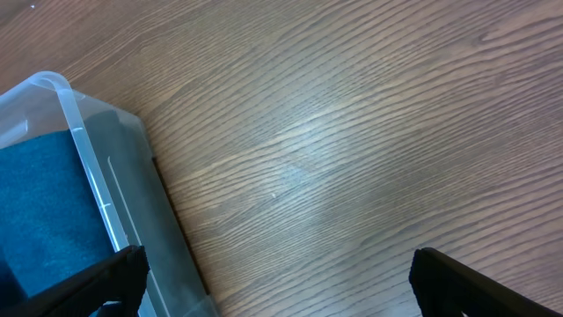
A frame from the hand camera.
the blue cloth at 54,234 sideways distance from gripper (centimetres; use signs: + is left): 22
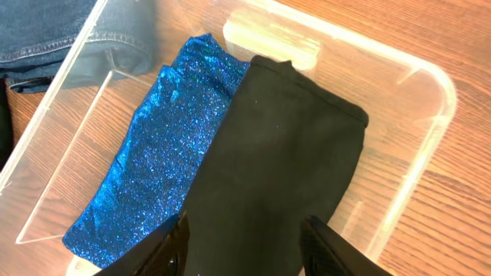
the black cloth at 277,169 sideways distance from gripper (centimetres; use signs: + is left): -3
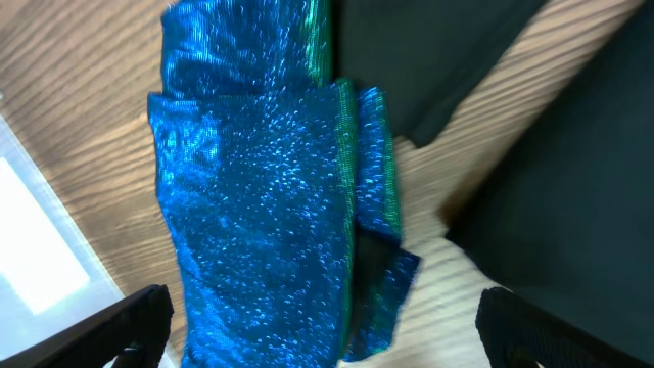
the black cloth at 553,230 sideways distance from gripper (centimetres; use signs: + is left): -14
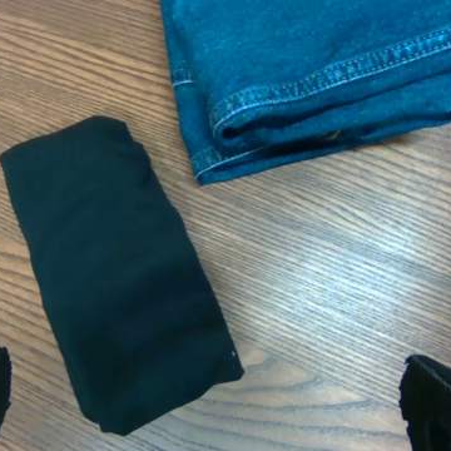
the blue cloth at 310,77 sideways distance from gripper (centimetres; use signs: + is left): -6
